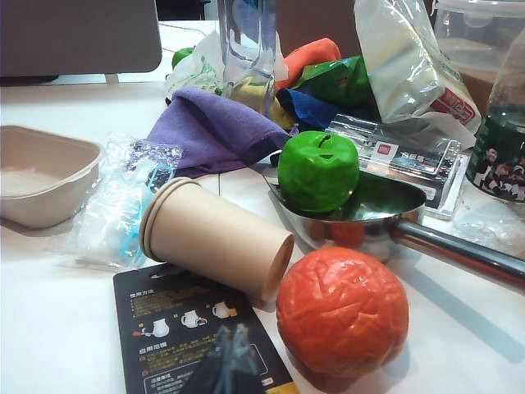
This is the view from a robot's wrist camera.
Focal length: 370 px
side shift to align with the green toy apple: 5 cm to the right
the purple cloth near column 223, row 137 forward separation from fingertips along the tool axis: 36 cm
the paper cup left or right of hand: left
the black instruction card along-axis offset from the fingertips: 13 cm
the black instruction card horizontal side vs hand: left
